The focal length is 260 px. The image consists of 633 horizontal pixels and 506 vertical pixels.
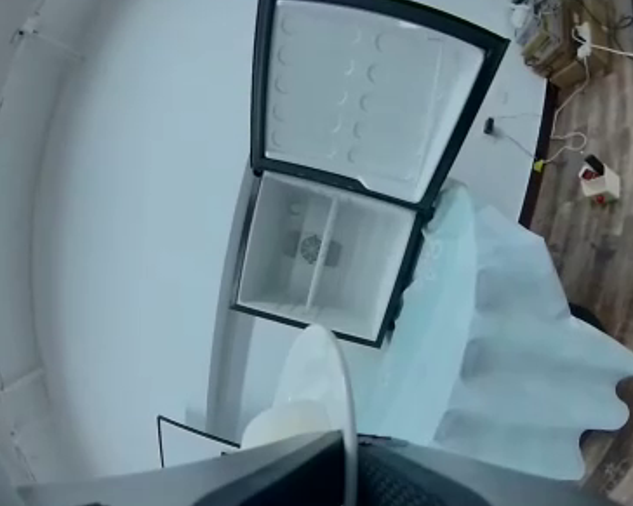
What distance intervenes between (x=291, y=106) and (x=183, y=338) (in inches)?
48.81

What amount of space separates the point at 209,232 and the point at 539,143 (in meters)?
1.794

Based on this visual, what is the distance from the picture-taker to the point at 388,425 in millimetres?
491

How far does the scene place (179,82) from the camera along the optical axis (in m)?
1.223

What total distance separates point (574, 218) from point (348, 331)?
1.107 metres

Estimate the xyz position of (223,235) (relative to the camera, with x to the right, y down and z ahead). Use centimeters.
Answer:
(-43.8, -8.9, 123.3)

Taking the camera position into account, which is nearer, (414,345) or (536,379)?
(536,379)

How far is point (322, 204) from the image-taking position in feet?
2.915

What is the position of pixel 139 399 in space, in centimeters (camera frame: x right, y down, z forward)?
(-115.5, 86.9, 135.8)

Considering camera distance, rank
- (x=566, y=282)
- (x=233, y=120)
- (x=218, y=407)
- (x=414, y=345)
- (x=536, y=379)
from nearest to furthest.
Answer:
(x=536, y=379) < (x=414, y=345) < (x=566, y=282) < (x=233, y=120) < (x=218, y=407)

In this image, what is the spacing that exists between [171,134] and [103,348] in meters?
1.320

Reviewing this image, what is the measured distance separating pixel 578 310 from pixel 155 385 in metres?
2.122

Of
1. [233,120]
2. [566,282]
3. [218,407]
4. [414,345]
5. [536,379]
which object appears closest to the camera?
[536,379]

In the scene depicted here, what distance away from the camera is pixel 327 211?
88.8 cm

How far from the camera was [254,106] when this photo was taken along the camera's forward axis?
0.545 metres

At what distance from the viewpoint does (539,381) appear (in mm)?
299

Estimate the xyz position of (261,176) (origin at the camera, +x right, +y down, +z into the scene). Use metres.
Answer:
(-0.144, -0.202, 0.696)

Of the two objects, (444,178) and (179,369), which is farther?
(179,369)

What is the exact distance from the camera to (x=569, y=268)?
31.57 inches

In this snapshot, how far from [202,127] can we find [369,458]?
145.4cm

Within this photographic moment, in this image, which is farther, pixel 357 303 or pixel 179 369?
pixel 179 369

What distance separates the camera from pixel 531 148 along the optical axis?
1150 mm

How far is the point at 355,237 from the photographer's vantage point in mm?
884
